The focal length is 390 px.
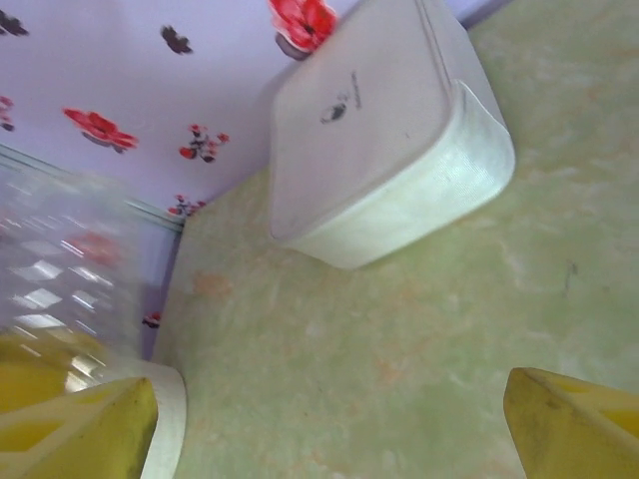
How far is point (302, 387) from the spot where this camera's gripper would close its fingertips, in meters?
0.349

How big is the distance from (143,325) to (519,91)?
82.0 cm

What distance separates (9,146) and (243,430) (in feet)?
2.284

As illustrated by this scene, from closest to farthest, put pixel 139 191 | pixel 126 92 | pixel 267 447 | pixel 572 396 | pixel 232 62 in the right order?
pixel 572 396
pixel 267 447
pixel 232 62
pixel 126 92
pixel 139 191

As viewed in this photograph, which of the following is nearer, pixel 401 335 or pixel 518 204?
pixel 518 204

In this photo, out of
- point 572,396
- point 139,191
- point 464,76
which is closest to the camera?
point 572,396

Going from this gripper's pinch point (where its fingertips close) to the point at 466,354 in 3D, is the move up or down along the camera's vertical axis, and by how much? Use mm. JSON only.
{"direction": "down", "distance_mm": 52}

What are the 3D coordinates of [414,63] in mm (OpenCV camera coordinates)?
(77, -147, 321)

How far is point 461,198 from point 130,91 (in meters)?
0.520

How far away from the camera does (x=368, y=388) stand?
1.161ft

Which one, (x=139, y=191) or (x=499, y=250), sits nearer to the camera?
(x=499, y=250)

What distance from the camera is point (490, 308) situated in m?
0.297

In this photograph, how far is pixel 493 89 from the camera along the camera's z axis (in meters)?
0.368

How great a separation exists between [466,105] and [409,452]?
26.8cm

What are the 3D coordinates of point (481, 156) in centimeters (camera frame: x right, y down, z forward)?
(12.0, -6.4, 29.3)

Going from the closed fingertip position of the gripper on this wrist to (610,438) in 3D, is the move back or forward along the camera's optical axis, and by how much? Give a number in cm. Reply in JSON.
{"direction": "back", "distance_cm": 3.3}

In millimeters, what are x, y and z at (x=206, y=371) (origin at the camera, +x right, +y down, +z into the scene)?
(-175, 198, 583)

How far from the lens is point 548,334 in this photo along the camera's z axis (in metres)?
0.261

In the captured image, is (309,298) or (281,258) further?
(281,258)

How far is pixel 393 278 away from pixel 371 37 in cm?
24.2

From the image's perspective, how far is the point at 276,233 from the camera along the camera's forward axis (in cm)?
38.8

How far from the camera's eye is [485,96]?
323 millimetres

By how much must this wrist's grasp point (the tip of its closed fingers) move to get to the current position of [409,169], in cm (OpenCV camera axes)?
(6.3, -8.9, 19.4)

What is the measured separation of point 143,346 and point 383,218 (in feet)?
2.306

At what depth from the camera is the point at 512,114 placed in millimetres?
343

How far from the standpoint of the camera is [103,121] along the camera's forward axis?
64.8 cm

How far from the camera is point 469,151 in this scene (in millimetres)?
284
